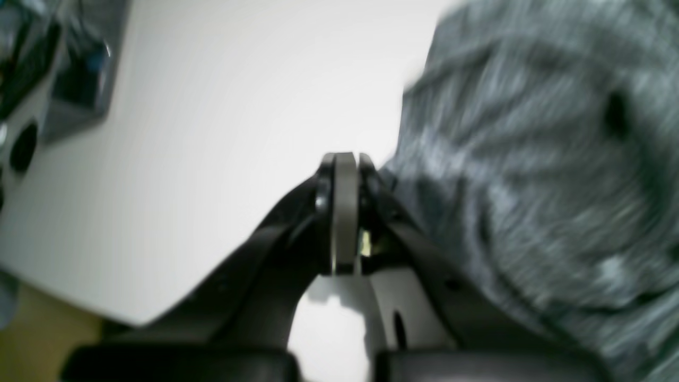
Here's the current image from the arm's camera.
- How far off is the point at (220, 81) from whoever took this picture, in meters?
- 0.308 m
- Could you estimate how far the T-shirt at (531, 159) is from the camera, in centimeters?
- 14.8 cm
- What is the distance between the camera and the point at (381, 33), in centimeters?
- 21.6 cm
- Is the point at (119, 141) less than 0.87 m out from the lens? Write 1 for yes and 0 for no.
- 1
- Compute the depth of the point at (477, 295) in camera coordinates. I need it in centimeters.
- 6.2 cm
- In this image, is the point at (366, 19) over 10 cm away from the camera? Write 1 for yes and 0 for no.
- 1
